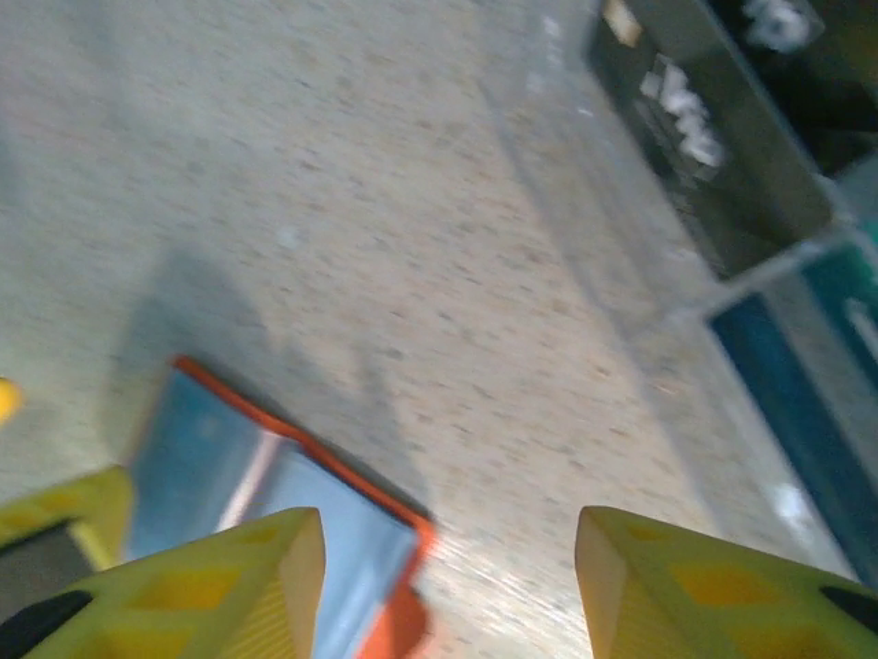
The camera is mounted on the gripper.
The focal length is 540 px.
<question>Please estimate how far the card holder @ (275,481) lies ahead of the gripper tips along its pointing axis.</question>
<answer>10.5 cm</answer>
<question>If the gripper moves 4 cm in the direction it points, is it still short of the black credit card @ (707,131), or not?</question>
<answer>yes</answer>
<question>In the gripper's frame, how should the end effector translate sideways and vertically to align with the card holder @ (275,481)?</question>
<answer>left 7.1 cm; down 8.1 cm</answer>
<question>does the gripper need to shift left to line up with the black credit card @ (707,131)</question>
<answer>no</answer>
